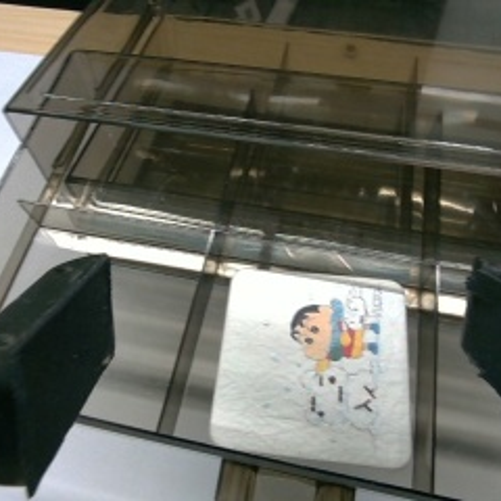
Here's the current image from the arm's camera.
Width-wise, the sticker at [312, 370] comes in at 6 cm.
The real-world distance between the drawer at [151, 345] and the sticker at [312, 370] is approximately 11 cm.
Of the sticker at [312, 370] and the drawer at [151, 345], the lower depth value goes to the sticker.
